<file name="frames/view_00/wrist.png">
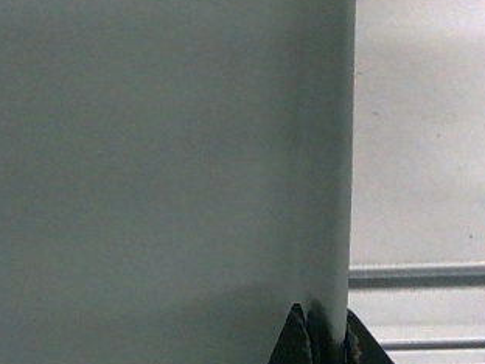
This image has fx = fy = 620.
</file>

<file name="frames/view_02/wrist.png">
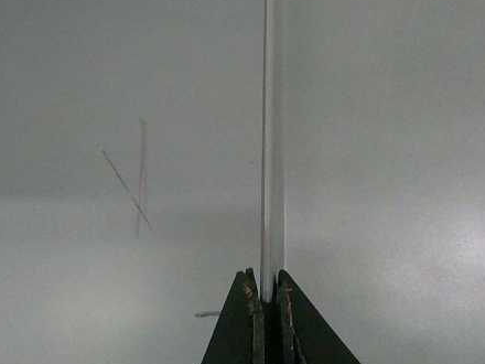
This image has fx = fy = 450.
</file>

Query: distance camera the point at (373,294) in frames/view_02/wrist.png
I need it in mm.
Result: Approximately 108 millimeters.
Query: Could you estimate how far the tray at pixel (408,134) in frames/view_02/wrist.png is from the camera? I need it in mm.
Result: It's about 126 millimeters away.
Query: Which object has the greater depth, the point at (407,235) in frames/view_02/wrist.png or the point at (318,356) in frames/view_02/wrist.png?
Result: The point at (407,235) in frames/view_02/wrist.png is further away.
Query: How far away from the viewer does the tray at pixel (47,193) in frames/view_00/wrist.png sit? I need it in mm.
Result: Roughly 122 millimeters.
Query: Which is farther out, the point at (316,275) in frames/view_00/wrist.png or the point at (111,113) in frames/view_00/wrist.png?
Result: The point at (111,113) in frames/view_00/wrist.png lies farther out.
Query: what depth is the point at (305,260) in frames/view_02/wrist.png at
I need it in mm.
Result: 106 millimeters from the camera.
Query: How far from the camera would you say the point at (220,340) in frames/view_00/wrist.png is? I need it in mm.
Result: I'd say 107 millimeters.
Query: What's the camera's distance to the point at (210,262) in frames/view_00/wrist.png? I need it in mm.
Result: Its depth is about 113 millimeters.
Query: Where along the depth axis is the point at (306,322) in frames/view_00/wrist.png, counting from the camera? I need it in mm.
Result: About 91 millimeters.
